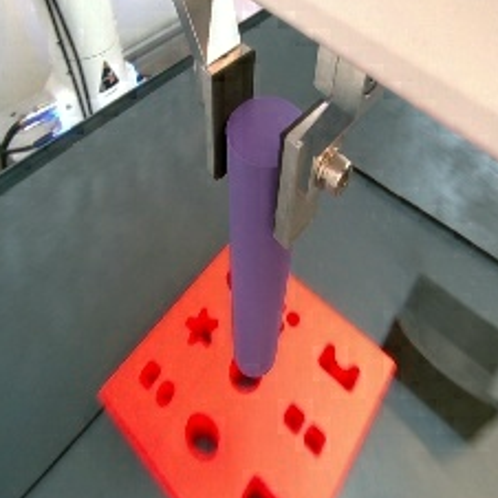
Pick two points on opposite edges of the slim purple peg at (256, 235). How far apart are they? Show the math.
Real span ≈ 14.6 cm
Edges: (248, 375), (264, 98)
Span in the image = √((264 − 248)² + (375 − 98)²) = 277 px
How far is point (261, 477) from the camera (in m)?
0.323
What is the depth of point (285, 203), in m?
0.117
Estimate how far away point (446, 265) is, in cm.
50.8
